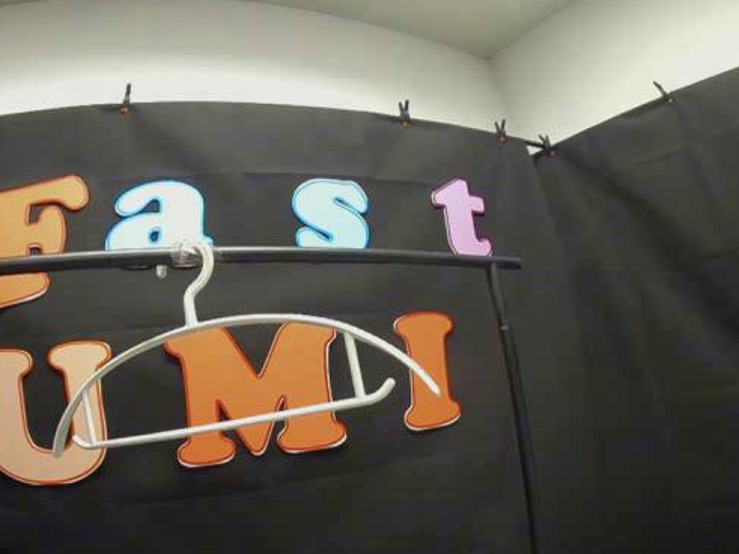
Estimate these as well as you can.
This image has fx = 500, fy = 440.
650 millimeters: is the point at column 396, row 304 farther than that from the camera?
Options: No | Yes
Yes
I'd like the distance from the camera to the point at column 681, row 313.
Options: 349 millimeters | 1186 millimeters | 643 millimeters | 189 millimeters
1186 millimeters
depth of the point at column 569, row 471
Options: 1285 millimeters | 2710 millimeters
1285 millimeters
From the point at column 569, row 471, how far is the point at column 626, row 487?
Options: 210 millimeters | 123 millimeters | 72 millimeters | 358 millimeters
210 millimeters
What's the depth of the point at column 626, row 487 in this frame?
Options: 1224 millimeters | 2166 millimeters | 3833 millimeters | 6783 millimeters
1224 millimeters
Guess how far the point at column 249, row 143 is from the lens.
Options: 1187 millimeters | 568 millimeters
1187 millimeters
